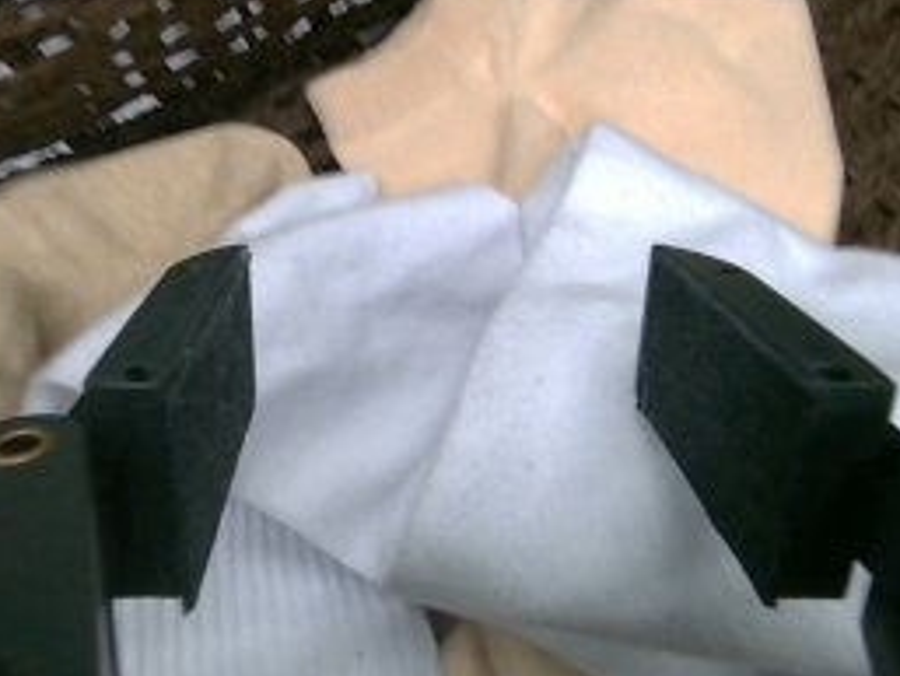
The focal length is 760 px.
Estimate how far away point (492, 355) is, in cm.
11.7
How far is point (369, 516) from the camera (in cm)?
13.3
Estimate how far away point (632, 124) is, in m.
0.18
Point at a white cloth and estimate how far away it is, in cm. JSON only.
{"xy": [457, 460], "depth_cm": 11.1}
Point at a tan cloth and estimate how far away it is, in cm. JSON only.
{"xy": [670, 57], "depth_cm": 18.4}
